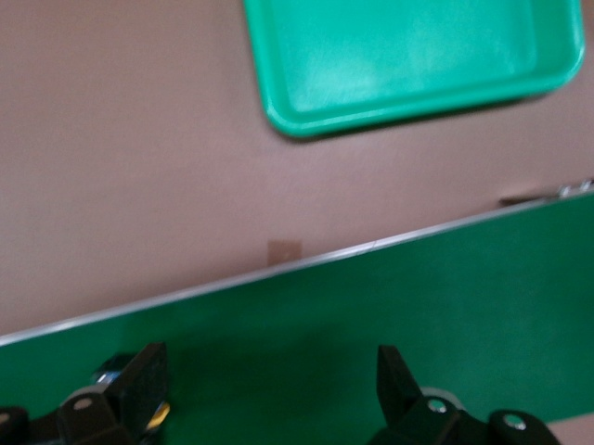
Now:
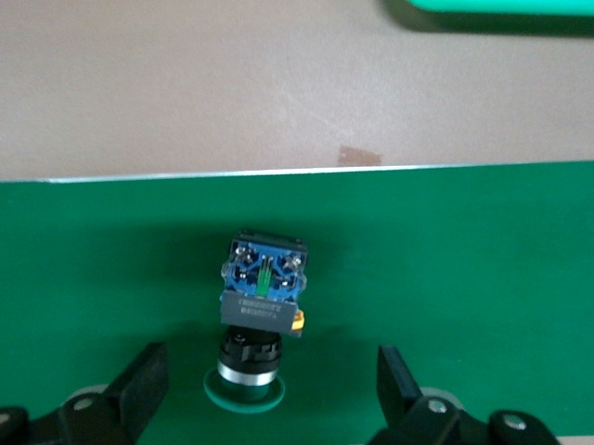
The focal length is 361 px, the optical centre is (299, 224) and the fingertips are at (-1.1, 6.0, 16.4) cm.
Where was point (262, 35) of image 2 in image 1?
[187, 173]
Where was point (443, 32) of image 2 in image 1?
[323, 140]
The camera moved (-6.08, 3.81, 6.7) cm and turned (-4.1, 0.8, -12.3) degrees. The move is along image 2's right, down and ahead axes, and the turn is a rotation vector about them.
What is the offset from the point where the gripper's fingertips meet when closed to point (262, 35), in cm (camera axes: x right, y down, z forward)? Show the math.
Match in image 1: (187, 173)
Lens distortion: small
With the camera's turn undone = (187, 173) rotated by (4.1, -0.8, 12.3) degrees = (196, 122)
Disparity in y = 122 − 35 = 87 px
Pixels from centre = 122 − 224 = -102 px
Depth = (focal length × move down − pixels from centre × move ahead) ÷ disparity = (361 × 3.81 − (-102) × 6.7) ÷ 87 = (1375.41 − (-683.4)) ÷ 87 = 2058.81 ÷ 87 = 23.7 cm
Right of the camera = (x − centre x) × depth ÷ focal length = (262 − 299) × 23.7 ÷ 361 = -2.4 cm
Down from the camera = (y − centre y) × depth ÷ focal length = (35 − 224) × 23.7 ÷ 361 = -12.4 cm
Offset = (right, down, depth) − fingertips = (-2.4, -12.4, 23.7) − (-1.1, 6.0, 16.4) = (-1.3, -18.4, 7.3) cm
Between the fingers? no
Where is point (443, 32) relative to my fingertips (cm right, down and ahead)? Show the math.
Match in image 1: (323, 140)
Lens distortion: small
With the camera's turn undone = (323, 140) rotated by (4.1, -0.8, 12.3) degrees = (339, 119)
Disparity in x = 339 − 443 = -104 px
Pixels from centre = 339 − 299 = 40 px
Depth = (focal length × move right − pixels from centre × move ahead) ÷ disparity = (361 × (-6.08) − 40 × 6.7) ÷ (-104) = (-2194.88 − 268) ÷ (-104) = -2462.88 ÷ (-104) = 23.7 cm
Right of the camera ≈ 9.6 cm
Down from the camera ≈ -12.7 cm
Offset = (right, down, depth) − fingertips = (9.6, -12.7, 23.7) − (-1.1, 6.0, 16.4) = (10.7, -18.7, 7.3) cm
Between the fingers? no
